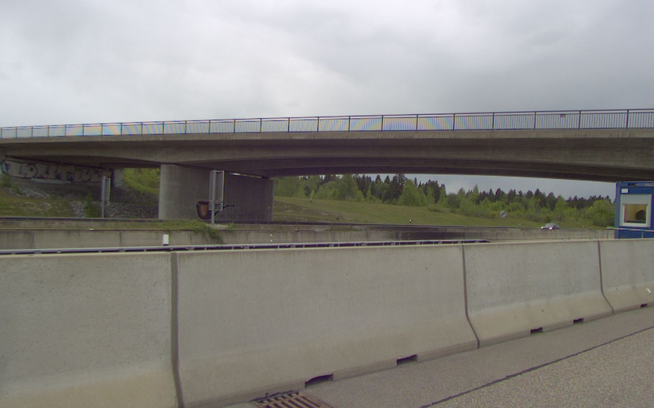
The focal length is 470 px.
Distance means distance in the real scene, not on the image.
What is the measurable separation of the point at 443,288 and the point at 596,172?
3509 centimetres

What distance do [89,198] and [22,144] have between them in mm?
11818

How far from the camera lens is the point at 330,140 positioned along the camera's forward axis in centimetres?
3599

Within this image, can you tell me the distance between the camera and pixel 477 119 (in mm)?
31437

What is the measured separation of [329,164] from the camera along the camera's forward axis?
42917 millimetres

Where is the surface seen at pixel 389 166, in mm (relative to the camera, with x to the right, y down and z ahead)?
(6028, -3495, 45486)

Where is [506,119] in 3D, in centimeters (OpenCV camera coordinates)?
(1164, -531, 3078)

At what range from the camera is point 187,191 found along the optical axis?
44449 mm

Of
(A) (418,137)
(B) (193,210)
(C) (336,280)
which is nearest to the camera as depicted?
(C) (336,280)

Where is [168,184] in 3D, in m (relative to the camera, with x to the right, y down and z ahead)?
(-14.50, -1.73, 43.13)

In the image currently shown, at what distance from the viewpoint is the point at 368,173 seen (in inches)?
1878

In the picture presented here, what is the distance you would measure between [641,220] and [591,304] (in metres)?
16.5

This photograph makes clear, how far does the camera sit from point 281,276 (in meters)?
4.16

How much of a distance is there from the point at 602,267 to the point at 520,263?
2.45 metres

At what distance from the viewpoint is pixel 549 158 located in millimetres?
31455

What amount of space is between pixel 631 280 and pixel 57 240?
19.8 meters

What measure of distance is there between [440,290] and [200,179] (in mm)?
42302

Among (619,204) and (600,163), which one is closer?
(619,204)

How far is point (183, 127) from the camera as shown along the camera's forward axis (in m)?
41.1

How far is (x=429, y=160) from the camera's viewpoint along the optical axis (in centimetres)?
3951

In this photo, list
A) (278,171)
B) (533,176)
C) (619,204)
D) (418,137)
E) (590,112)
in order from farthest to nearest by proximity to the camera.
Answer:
1. (278,171)
2. (533,176)
3. (418,137)
4. (590,112)
5. (619,204)

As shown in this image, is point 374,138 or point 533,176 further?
point 533,176

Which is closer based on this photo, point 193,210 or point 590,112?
point 590,112
